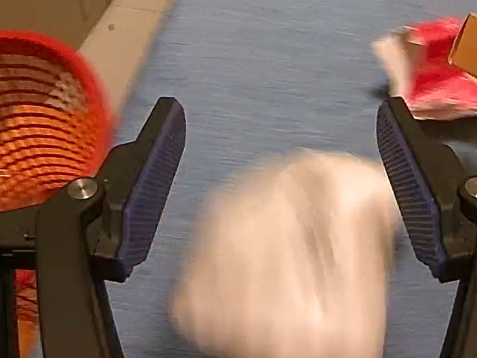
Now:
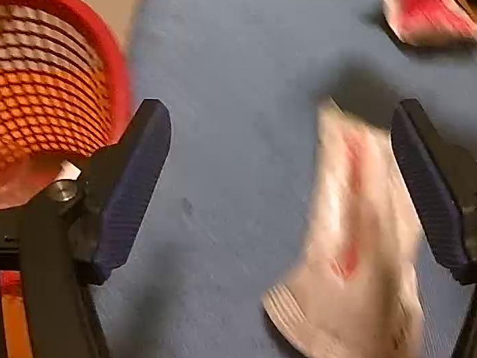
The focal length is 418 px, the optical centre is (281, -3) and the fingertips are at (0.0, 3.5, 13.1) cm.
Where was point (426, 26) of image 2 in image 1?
[436, 105]
